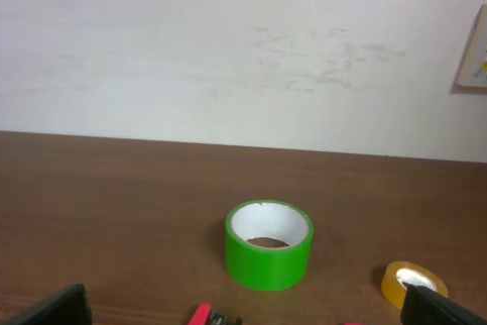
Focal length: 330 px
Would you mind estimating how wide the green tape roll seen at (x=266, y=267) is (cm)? 8.0
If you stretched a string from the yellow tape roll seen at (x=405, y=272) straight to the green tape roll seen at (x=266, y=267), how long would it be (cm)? 14.4
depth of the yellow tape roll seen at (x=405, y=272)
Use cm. 32.7
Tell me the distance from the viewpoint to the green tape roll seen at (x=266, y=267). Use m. 0.303
